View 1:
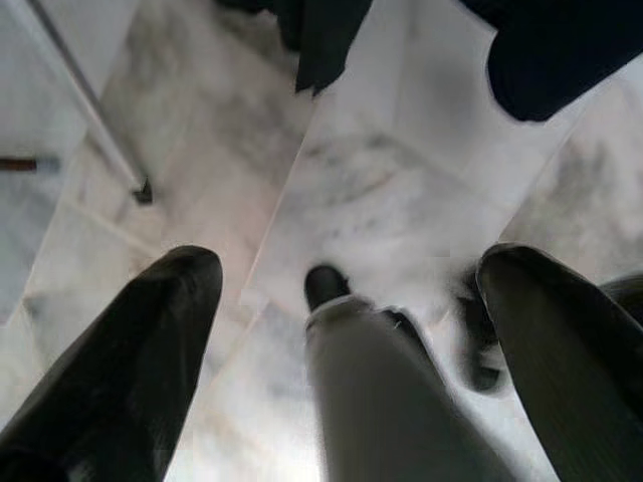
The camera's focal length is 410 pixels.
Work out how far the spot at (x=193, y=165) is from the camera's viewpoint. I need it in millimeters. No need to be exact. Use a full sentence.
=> The spot at (x=193, y=165) has a depth from the camera of 610 millimeters.
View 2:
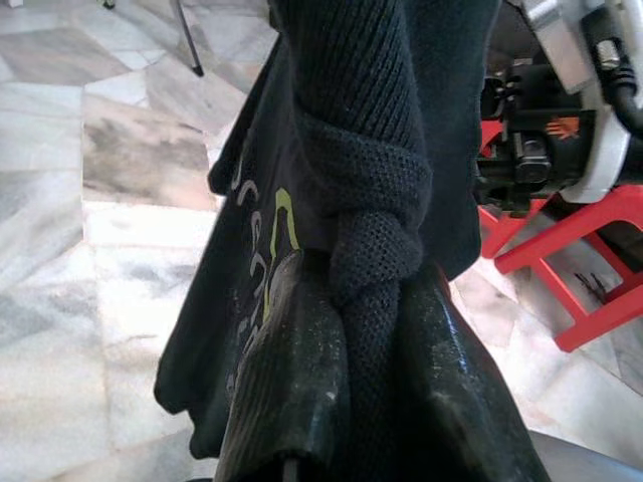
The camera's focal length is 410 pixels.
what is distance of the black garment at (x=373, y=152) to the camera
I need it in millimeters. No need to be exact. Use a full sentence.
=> As far as I can tell, the black garment at (x=373, y=152) is 65 millimeters from the camera.
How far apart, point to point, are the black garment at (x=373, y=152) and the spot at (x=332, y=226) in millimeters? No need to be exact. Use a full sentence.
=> Going straight from the black garment at (x=373, y=152) to the spot at (x=332, y=226) covers 15 millimeters.
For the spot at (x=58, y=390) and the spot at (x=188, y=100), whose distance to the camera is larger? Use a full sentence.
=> As for the spot at (x=58, y=390) and the spot at (x=188, y=100), the farther away is the spot at (x=188, y=100).
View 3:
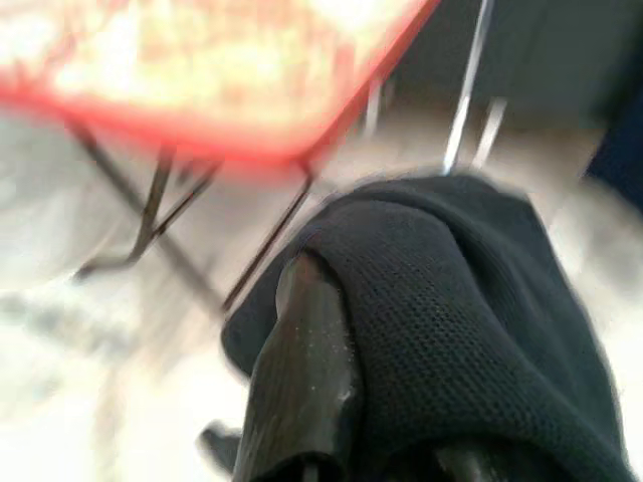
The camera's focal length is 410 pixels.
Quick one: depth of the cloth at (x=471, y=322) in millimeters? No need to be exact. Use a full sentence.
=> In this image, the depth of the cloth at (x=471, y=322) is roughly 59 millimeters.
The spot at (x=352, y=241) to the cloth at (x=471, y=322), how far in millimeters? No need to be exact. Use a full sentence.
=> Going straight from the spot at (x=352, y=241) to the cloth at (x=471, y=322) covers 27 millimeters.
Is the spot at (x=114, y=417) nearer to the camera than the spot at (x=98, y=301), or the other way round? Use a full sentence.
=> Of the spot at (x=98, y=301) and the spot at (x=114, y=417), the shallower in depth is the spot at (x=114, y=417).
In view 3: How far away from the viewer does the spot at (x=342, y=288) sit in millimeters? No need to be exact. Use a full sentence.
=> The z-distance from the camera to the spot at (x=342, y=288) is 70 millimeters.
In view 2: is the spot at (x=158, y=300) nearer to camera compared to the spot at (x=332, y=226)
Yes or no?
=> no
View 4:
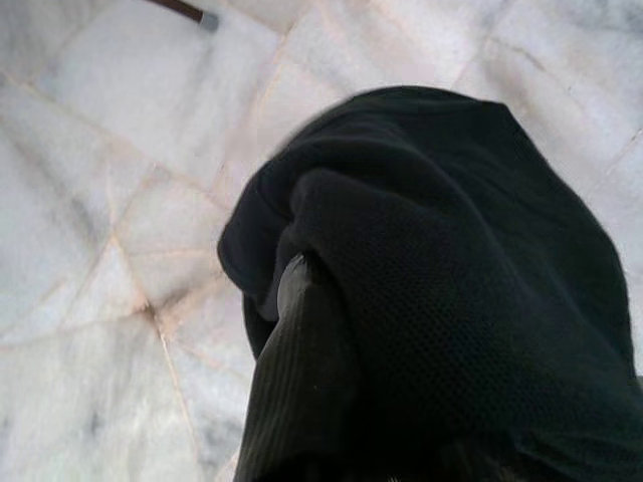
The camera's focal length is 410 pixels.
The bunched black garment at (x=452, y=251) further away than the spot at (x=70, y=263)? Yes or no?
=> no
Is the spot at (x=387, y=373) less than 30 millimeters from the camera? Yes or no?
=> no
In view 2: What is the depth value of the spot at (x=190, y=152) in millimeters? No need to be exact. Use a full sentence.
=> The distance between the lens and the spot at (x=190, y=152) is 1133 millimeters.
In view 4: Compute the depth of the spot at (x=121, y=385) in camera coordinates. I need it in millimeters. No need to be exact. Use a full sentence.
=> The distance from the camera to the spot at (x=121, y=385) is 680 millimeters.
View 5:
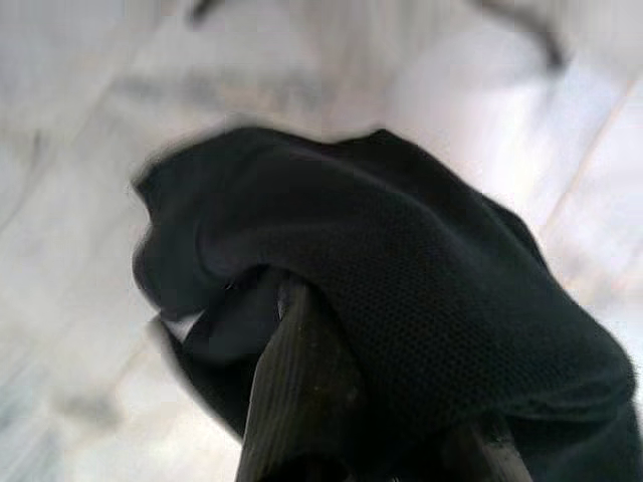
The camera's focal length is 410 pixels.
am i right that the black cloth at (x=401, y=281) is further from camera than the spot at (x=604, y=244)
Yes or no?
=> no
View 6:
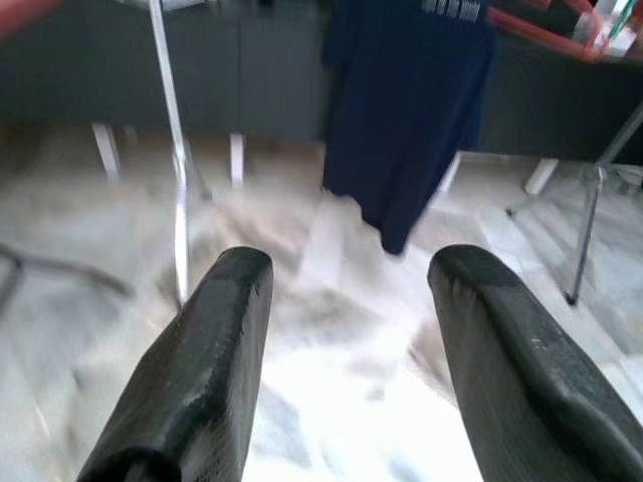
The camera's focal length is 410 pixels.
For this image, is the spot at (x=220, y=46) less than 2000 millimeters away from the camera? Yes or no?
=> yes
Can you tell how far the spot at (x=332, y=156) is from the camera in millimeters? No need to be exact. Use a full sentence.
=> The spot at (x=332, y=156) has a depth from the camera of 1092 millimeters.
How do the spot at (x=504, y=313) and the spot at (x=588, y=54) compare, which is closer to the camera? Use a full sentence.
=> Checking the spot at (x=504, y=313) against the spot at (x=588, y=54), the one with less depth is the spot at (x=504, y=313).
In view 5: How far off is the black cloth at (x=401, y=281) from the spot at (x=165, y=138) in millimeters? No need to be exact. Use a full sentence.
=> The Euclidean distance from the spot at (x=165, y=138) to the black cloth at (x=401, y=281) measures 730 millimeters.
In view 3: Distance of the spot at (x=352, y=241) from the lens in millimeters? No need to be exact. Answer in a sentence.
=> The distance between the camera and the spot at (x=352, y=241) comes out to 78 millimeters.
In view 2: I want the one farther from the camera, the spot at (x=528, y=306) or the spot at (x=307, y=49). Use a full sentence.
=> Depth comparison of the spot at (x=528, y=306) and the spot at (x=307, y=49): the farther is the spot at (x=528, y=306).
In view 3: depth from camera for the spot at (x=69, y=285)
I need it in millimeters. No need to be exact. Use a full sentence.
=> Seen from the camera, the spot at (x=69, y=285) lies at a depth of 929 millimeters.
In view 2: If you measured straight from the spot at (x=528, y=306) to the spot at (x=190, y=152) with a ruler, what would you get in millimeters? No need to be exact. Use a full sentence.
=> The Euclidean distance from the spot at (x=528, y=306) to the spot at (x=190, y=152) measures 1101 millimeters.
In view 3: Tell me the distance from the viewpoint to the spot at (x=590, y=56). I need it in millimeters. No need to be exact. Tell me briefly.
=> The spot at (x=590, y=56) is at a depth of 965 millimeters.
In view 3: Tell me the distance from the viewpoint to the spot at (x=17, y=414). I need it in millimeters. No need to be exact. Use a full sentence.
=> The photo places the spot at (x=17, y=414) at a depth of 766 millimeters.
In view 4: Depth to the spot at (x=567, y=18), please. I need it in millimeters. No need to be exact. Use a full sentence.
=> From where the picture was taken, the spot at (x=567, y=18) is about 640 millimeters away.
